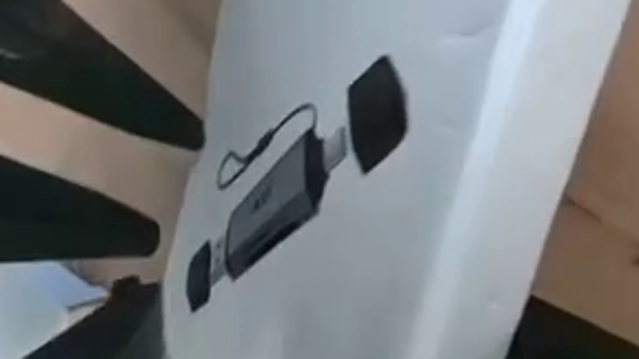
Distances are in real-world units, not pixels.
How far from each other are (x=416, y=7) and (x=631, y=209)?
47 millimetres

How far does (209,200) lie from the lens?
14.9 cm

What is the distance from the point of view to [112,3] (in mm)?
196

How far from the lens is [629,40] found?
0.367 feet

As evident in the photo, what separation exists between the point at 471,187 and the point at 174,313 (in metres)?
0.093

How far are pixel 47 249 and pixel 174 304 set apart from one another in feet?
0.099

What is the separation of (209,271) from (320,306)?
44mm

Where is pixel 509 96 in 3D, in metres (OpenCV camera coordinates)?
(0.020, -0.009, 0.080)

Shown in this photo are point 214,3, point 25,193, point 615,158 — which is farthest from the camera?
point 214,3

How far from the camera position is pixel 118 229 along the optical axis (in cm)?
15.1

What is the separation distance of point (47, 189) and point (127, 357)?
0.076 metres

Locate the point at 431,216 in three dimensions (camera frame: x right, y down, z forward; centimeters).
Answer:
(1.3, 0.4, 8.7)

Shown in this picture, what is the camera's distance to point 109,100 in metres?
0.130

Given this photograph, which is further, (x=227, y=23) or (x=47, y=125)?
(x=47, y=125)

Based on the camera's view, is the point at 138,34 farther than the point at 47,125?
No

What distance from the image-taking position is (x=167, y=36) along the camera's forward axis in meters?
0.180

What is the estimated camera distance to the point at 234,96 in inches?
5.73

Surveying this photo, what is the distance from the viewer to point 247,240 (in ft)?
0.426

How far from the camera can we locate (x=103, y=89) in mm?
128

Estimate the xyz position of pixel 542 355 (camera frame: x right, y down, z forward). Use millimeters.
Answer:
(26, 21, 86)

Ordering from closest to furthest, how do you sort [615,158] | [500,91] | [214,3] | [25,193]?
[500,91]
[615,158]
[25,193]
[214,3]

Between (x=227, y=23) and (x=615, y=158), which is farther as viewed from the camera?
(x=227, y=23)
